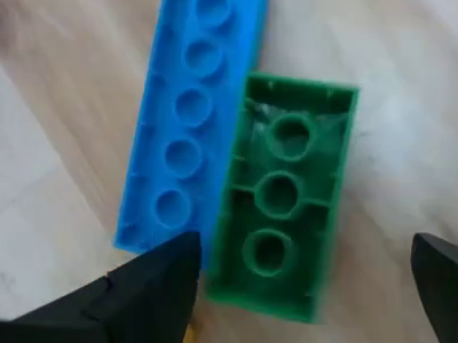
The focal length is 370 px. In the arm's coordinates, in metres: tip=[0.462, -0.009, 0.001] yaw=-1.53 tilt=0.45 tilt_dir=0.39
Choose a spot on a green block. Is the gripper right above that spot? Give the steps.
Green block: at (284, 193)
Going straight down, the gripper lands at: (308, 246)
Error right in the picture ≈ -0.005 m
Error up in the picture ≈ 0.015 m
Picture right, in the arm's axes = (cos(yaw), sin(yaw)) = (cos(-1.53), sin(-1.53)) = (0.041, -0.999)
Picture up, in the arm's axes = (-sin(yaw), cos(yaw)) = (0.999, 0.041)
Move = error right · picture right + error up · picture up = -0.005 · (0.041, -0.999) + 0.015 · (0.999, 0.041) = (0.015, 0.006) m
Target = tip + move = (0.462, -0.009) + (0.015, 0.006) = (0.477, -0.003) m
Length of the move = √(0.015² + 0.006²) = 0.016 m
Lined up (within 0.02 m)? 0.016 < 0.02, so yes
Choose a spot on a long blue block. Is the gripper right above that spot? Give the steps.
Long blue block: at (192, 112)
Going straight down, the gripper lands at: (308, 246)
Error right in the picture ≈ -0.035 m
Error up in the picture ≈ 0.040 m
Picture right, in the arm's axes = (cos(yaw), sin(yaw)) = (cos(-1.53), sin(-1.53)) = (0.041, -0.999)
Picture up, in the arm's axes = (-sin(yaw), cos(yaw)) = (0.999, 0.041)
Move = error right · picture right + error up · picture up = -0.035 · (0.041, -0.999) + 0.040 · (0.999, 0.041) = (0.039, 0.037) m
Target = tip + move = (0.462, -0.009) + (0.039, 0.037) = (0.501, 0.028) m
Length of the move = √(0.039² + 0.037²) = 0.054 m
Lined up (within 0.02 m)? 0.054 ≥ 0.02, so no
